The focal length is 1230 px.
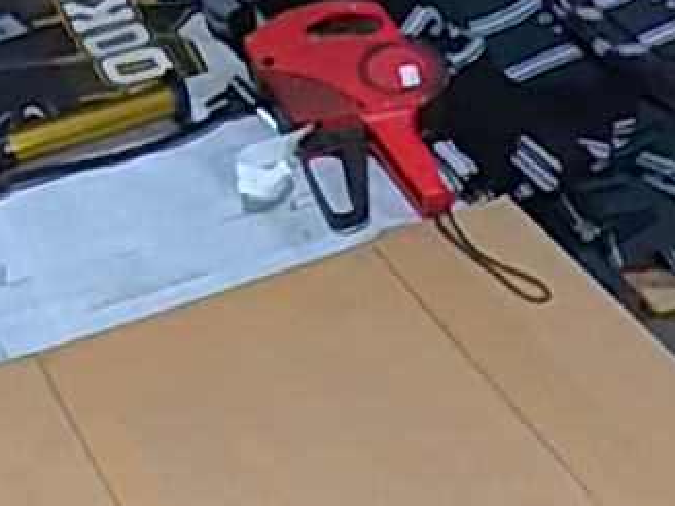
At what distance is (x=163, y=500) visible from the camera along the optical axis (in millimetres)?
706

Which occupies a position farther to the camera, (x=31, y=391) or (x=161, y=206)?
(x=161, y=206)

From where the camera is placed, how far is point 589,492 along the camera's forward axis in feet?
2.465

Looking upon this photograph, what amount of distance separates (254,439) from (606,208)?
503mm

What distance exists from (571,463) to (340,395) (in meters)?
0.147

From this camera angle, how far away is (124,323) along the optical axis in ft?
2.674

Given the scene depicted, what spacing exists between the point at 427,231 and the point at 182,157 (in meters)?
0.205

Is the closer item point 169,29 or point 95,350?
point 95,350

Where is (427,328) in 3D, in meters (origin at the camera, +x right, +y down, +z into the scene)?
(0.058, 0.049, 0.807)

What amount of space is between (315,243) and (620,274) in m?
0.361

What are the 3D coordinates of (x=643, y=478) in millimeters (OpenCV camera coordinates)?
(187, 139, 769)

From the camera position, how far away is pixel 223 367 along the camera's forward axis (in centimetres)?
77.3

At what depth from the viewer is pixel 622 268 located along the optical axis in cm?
114.5

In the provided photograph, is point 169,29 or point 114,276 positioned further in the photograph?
point 169,29

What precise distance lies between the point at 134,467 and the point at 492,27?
0.714 m

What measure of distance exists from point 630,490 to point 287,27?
0.485m

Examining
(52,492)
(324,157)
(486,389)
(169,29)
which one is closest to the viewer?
(52,492)

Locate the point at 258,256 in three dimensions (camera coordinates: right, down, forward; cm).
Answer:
(-5.8, 0.2, 89.5)

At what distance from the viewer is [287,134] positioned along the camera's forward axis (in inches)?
38.06

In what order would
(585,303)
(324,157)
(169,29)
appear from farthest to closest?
(169,29), (324,157), (585,303)

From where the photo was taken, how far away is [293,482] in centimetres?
72.4

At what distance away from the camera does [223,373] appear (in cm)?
77.0

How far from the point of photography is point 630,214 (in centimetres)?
112.8
